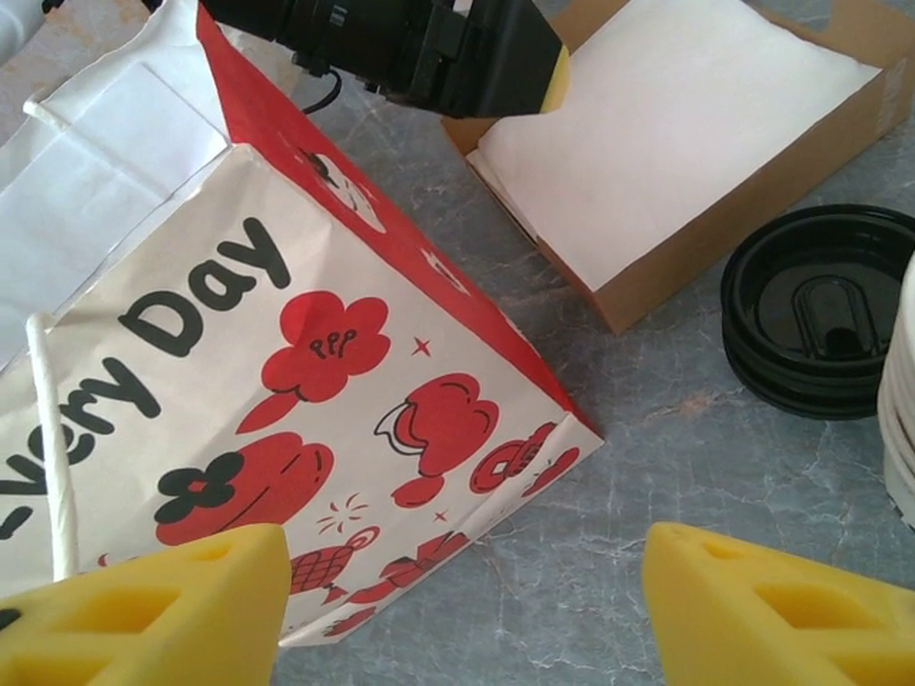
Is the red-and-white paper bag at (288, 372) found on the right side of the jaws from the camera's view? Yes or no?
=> no
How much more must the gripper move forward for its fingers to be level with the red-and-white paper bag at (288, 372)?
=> That'd be 7.1cm.
